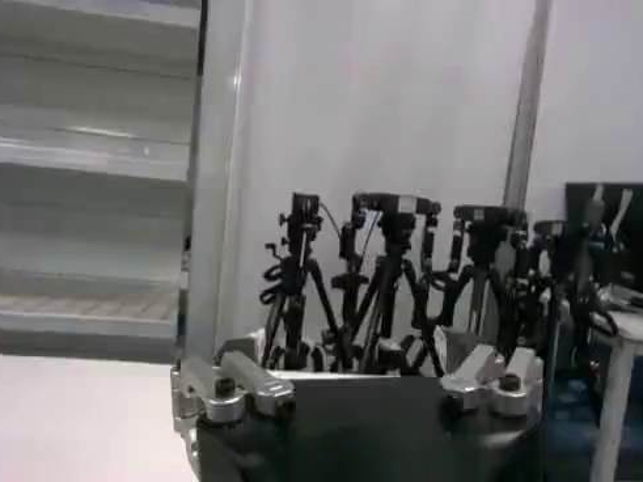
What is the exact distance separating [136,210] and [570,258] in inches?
50.64

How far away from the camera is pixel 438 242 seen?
5.278 ft

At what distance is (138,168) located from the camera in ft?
3.226

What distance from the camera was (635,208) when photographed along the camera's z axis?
4.268 ft

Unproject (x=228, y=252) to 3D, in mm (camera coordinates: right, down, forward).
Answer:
(-303, 37, 1436)

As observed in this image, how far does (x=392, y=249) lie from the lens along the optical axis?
3.943 ft

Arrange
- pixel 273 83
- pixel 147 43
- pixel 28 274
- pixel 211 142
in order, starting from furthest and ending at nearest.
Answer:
pixel 273 83, pixel 28 274, pixel 147 43, pixel 211 142

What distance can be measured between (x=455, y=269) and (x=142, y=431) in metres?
1.117

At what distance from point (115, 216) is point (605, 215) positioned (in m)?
1.596

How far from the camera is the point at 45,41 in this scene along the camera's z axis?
49.28 inches

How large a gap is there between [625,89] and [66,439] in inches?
81.75

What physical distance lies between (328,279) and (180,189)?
0.576 meters

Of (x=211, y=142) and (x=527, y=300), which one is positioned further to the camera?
(x=527, y=300)

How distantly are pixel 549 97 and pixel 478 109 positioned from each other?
0.974 feet

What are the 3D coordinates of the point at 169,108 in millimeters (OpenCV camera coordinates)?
(-463, -405, 1352)

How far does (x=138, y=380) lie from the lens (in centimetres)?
57.5

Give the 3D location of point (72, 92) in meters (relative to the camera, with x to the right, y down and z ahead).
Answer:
(-0.741, -0.442, 1.328)

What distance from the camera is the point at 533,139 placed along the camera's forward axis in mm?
1643

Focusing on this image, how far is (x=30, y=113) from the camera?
4.339 ft

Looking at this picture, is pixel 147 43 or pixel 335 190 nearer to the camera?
pixel 147 43

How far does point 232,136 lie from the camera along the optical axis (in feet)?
4.567

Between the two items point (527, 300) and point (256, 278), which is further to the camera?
point (256, 278)

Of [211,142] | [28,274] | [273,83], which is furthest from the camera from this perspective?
[273,83]
